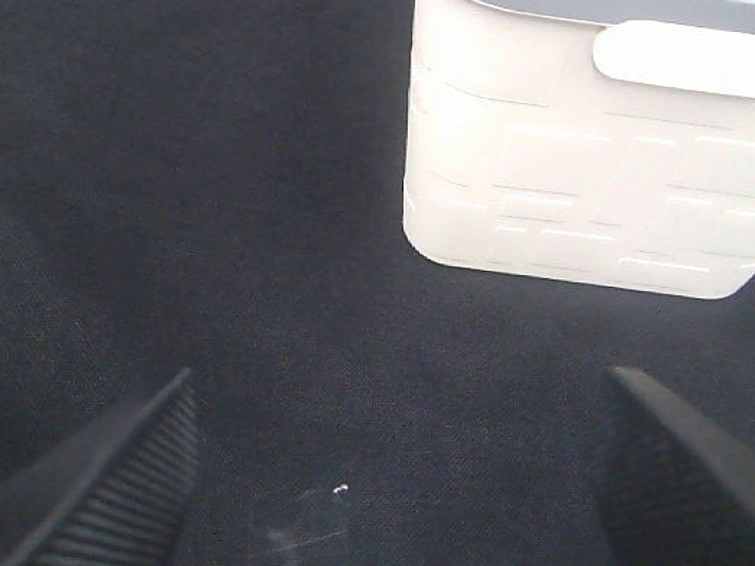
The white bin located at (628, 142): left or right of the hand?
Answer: Pretty sure it's right.
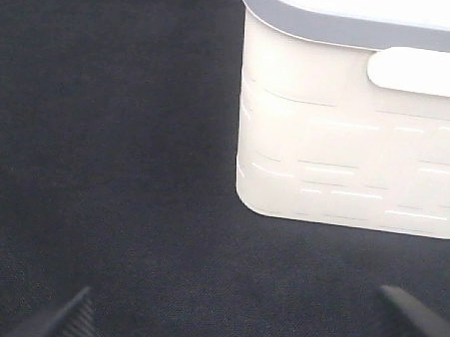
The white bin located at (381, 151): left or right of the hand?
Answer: Pretty sure it's right.
